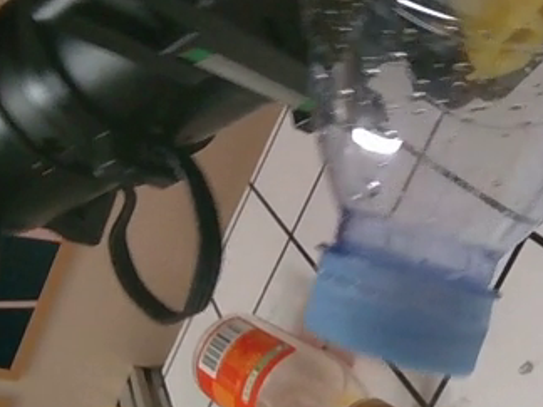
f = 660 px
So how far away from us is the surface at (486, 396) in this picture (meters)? Approx. 0.285 meters.
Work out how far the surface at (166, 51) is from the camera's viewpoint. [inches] Approx. 4.9 inches.
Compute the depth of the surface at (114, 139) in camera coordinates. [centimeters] Approx. 16.7 centimeters.
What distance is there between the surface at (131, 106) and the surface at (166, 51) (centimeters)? Approx. 3.7 centimeters.
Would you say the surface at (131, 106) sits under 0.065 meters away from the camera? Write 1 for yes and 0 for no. 0
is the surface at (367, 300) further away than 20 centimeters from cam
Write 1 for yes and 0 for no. 0
